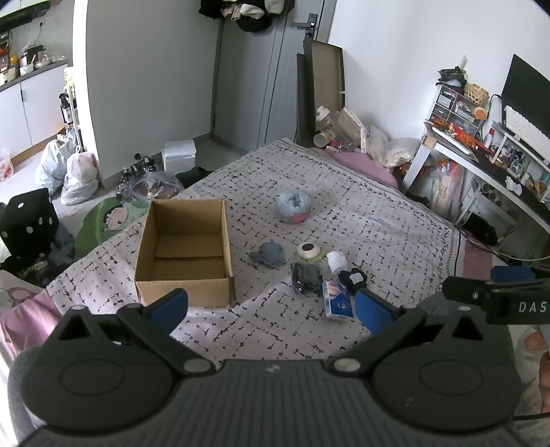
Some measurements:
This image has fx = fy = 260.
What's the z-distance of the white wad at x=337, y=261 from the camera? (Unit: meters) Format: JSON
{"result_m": 0.482}

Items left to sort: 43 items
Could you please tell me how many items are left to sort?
43 items

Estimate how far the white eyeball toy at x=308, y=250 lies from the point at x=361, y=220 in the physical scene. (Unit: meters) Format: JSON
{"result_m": 0.222}

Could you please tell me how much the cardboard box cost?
I can't tell its price.

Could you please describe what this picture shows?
It shows a cluttered room seen from above a dark gripper, with an open cardboard box and several small items on a light patterned surface.

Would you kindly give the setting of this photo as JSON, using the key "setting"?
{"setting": "cluttered indoor room"}

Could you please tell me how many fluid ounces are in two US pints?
Two US pints contain 32 US fluid ounces.

